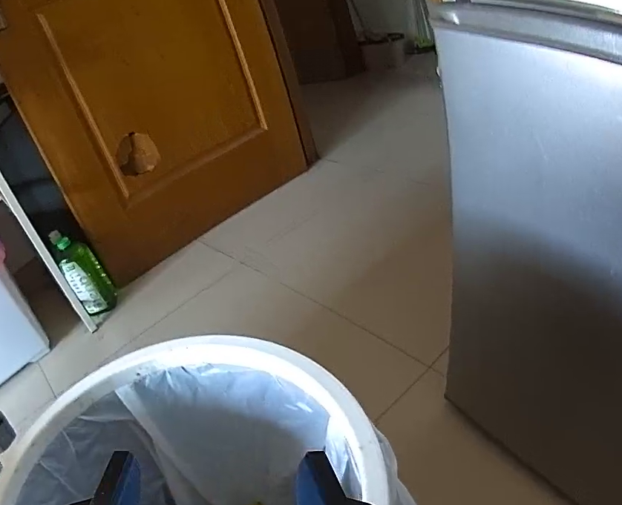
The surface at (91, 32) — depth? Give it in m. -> ~0.973 m.
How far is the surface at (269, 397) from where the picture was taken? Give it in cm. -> ~28.3 cm.
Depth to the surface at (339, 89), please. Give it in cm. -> ~246.9 cm.
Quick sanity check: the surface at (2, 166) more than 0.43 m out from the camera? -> Yep.
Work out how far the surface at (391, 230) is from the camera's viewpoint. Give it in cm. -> ~124.3 cm.
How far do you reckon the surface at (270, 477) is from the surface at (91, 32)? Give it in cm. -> ~111.8 cm.
